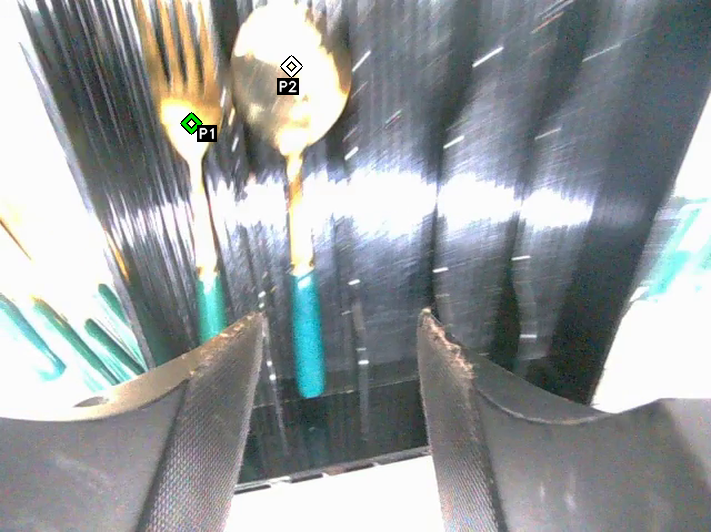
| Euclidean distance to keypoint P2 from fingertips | 8.7 centimeters |
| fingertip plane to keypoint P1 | 5.8 centimeters |
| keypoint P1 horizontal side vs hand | left |
